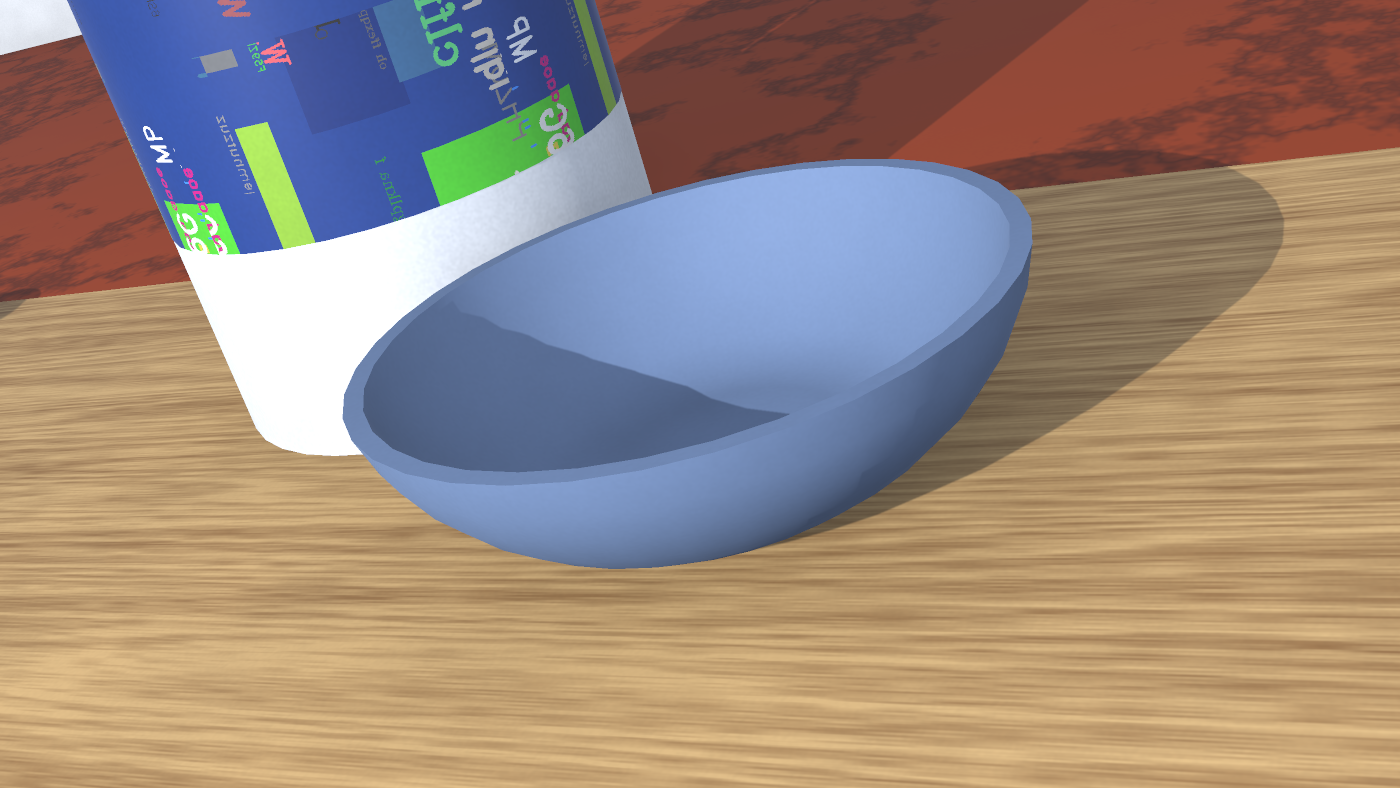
Is the separation between the spot at pixel <785, 258> and the camera under 10 cm?
1. No
2. Yes
-> 1
Compute the norm of the vector from the bowl at <699, 362> to the spot at pixel <785, 258>.
1. 1.2 cm
2. 0.3 cm
3. 2.3 cm
4. 0.6 cm
-> 3
Quick one: depth of the bowl at <699, 362>?
1. 11.3 cm
2. 26.6 cm
3. 17.3 cm
-> 2
Measure the straight-line distance from the spot at pixel <624, 226> to the spot at pixel <299, 197>.
1. 1.6 cm
2. 0.8 cm
3. 2.9 cm
4. 5.4 cm
-> 4
From this vantage point, how far off is the spot at pixel <690, 238>?
1. 15.0 cm
2. 90.3 cm
3. 27.2 cm
4. 49.6 cm
-> 3
How far is the spot at pixel <831, 244> from where the picture was taken?
1. 40.2 cm
2. 26.4 cm
-> 2
Tell me the distance between the camera and the spot at pixel <299, 197>.
1. 12.5 cm
2. 26.2 cm
-> 2
Where along the depth axis is the spot at pixel <984, 141>, counting from the camera?
1. 12.3 cm
2. 34.7 cm
3. 20.7 cm
-> 2
